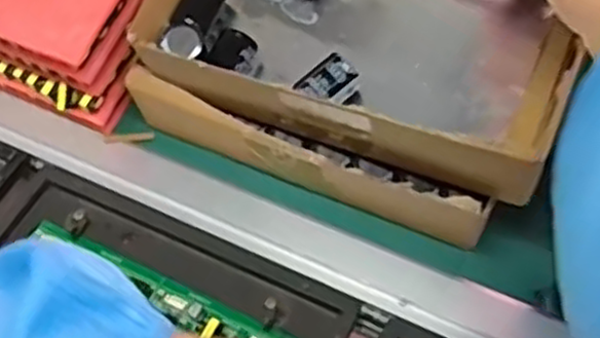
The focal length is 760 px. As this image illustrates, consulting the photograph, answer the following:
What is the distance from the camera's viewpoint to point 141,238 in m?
0.563

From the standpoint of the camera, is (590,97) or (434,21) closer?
(590,97)

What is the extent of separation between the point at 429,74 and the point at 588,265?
29.0 cm

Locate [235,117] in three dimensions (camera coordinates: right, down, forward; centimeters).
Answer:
(-4.6, -3.7, 53.6)

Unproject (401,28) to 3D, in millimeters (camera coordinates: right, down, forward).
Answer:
(76, -108, 586)

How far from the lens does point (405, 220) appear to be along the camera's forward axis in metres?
0.533

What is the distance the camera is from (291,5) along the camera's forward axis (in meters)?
0.568

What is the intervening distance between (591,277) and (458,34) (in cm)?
29.4

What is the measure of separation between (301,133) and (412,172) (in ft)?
0.265

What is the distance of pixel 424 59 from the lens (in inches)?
22.84

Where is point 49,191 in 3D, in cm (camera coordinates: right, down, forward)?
(-19.8, 1.8, 58.2)

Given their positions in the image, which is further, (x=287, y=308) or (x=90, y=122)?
(x=90, y=122)

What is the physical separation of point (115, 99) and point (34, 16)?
0.094 metres

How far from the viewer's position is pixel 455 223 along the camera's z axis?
51.0cm

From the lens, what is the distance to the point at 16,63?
573 mm

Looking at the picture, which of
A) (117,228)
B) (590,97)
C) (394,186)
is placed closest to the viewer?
(590,97)

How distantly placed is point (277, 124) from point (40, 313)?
0.255m

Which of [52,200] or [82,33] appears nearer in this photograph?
[82,33]

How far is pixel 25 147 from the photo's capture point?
0.616 metres

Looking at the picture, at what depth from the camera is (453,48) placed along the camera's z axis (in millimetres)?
568

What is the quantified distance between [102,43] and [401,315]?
288 mm

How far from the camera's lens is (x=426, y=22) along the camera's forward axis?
576mm

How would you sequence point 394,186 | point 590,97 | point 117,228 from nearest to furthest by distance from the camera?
point 590,97 < point 394,186 < point 117,228
